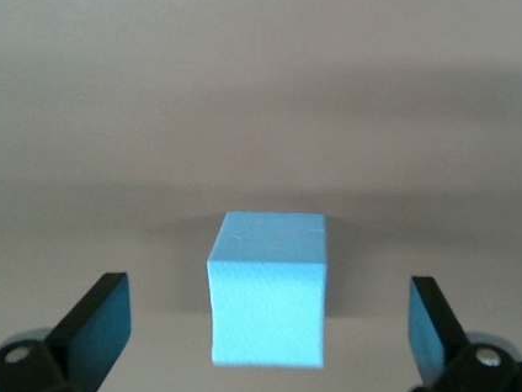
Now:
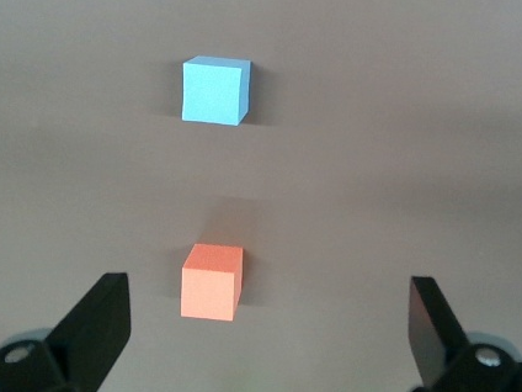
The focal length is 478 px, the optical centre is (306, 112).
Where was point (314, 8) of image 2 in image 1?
[435, 113]
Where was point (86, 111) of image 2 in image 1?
[37, 312]
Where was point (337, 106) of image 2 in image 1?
[478, 275]
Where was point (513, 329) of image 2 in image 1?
out of view
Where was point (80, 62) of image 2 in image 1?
[18, 233]
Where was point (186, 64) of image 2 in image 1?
[214, 265]
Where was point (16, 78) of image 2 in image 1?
out of view
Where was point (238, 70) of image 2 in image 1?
[318, 269]
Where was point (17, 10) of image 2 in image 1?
out of view
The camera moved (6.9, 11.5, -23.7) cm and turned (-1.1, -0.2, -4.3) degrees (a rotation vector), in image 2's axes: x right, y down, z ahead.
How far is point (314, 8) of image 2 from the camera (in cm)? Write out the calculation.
Same point in image 1: (435, 113)
Lens distortion: small
Corrected for the turn = (435, 113) rotated by (1.1, 0.2, 4.3) degrees = (437, 114)
Shift in x = 437 - 314 = 123 px
Pixels from centre = 437 - 306 = 131 px
Depth = (focal length * move right - pixels from centre * move ahead) / shift = (478 * 6.9 - 131 * (-23.7)) / 123 = (3298.2 - (-3104.7)) / 123 = 6402.9 / 123 = 52.1 cm
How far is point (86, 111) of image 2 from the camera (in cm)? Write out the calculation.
Same point in image 1: (37, 312)
Lens distortion: small
Corrected for the turn = (37, 312) rotated by (1.1, 0.2, 4.3) degrees = (27, 281)
Shift in y = 281 - 111 = 170 px
Pixels from centre = 281 - 112 = 169 px
Depth = (focal length * move down - pixels from centre * move ahead) / shift = (478 * 11.5 - 169 * (-23.7)) / 170 = (5497 - (-4005.3)) / 170 = 9502.3 / 170 = 55.9 cm
